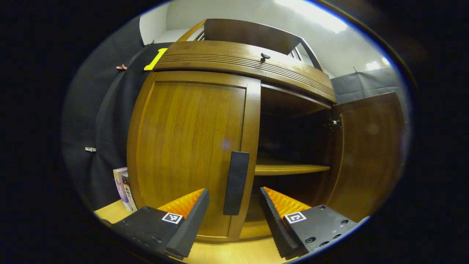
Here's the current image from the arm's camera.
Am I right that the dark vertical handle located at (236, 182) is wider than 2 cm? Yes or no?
Yes
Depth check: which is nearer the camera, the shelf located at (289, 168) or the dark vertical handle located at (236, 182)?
The dark vertical handle
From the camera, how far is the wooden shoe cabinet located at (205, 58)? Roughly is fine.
23 cm
